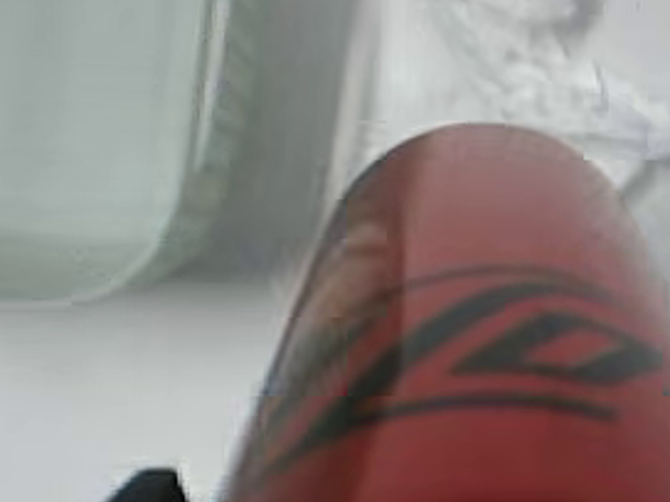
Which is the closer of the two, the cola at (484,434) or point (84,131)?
The cola at (484,434) is closest.
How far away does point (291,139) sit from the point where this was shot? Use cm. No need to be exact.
Depth: 38 centimeters.
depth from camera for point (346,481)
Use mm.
88 millimeters or so.
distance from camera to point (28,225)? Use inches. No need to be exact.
Its depth is about 16 inches.
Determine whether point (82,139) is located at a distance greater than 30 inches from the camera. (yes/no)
no
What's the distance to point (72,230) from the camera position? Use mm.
Approximately 395 millimeters.
